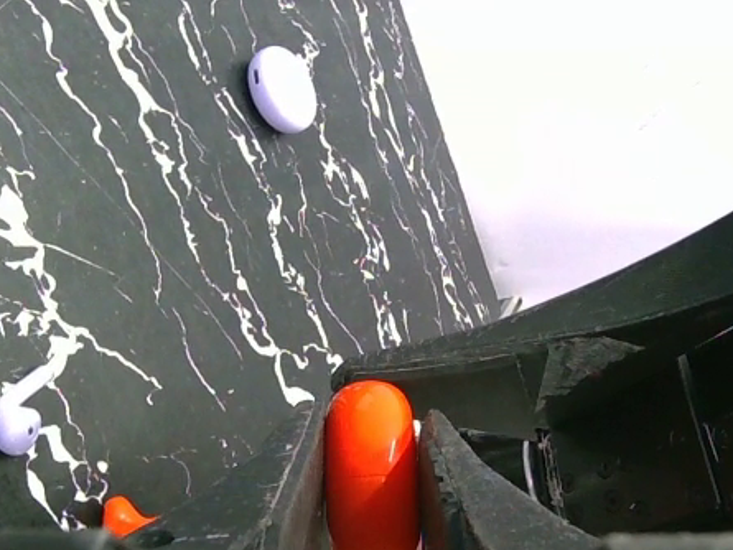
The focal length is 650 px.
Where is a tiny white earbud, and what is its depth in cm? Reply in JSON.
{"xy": [14, 422], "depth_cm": 20.5}
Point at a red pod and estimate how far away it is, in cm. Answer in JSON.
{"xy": [371, 447], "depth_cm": 13.3}
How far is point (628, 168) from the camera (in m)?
0.64
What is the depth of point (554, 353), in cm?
15.9
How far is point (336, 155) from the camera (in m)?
0.44
